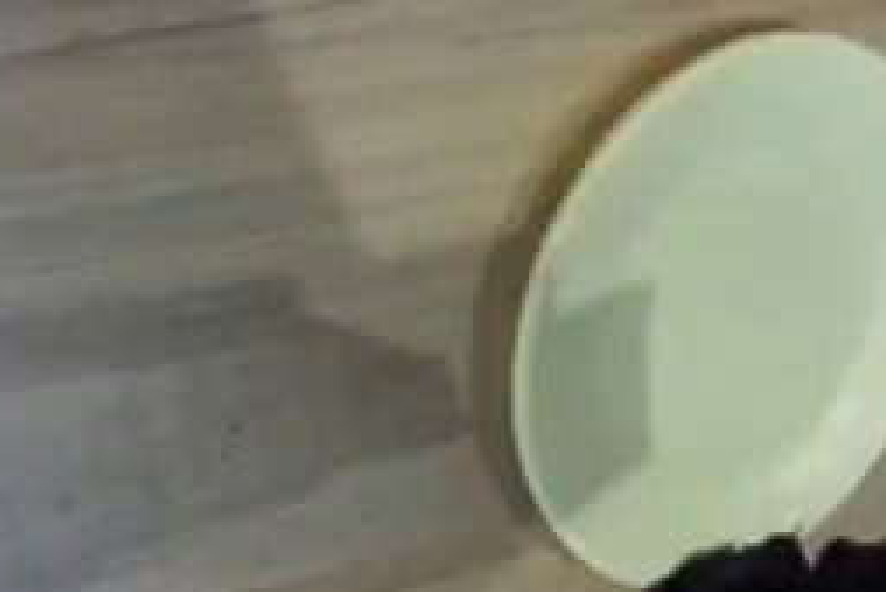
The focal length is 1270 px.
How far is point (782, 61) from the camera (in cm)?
23.4
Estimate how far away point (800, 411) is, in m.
0.280
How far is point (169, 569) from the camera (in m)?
0.213
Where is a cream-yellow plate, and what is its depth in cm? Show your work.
Pixel: (733, 303)
Opposite edges: (625, 578), (841, 39)
Span in pixels = sqrt((841 - 625)**2 + (578 - 39)**2) = 581 px
Actual span ~ 11.3 cm
Depth = focal length * actual span / span in pixels = 1270 * 11.3 / 581 = 24.7 cm
